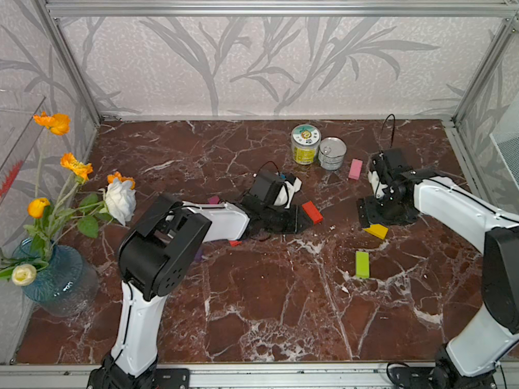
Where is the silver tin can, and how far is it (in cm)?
(332, 149), 107.7 cm
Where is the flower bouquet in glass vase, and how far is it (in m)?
(54, 280), 0.789 m
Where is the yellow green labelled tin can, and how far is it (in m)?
(305, 137), 1.072 m
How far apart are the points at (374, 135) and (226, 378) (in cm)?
78.7
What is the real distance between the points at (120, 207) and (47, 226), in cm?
13.2
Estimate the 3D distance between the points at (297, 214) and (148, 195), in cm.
44.0
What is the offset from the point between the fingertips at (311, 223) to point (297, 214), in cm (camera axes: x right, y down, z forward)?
-4.5, -3.6, -9.2
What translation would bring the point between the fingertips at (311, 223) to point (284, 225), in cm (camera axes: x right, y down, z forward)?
-7.4, -1.2, -8.7
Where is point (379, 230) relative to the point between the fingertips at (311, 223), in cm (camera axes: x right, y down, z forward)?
17.7, 2.2, 1.8
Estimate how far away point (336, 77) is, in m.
1.160
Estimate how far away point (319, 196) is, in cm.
104.7
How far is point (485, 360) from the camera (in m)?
0.588
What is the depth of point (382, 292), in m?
0.879
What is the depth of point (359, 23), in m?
1.026
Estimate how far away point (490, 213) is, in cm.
54.2
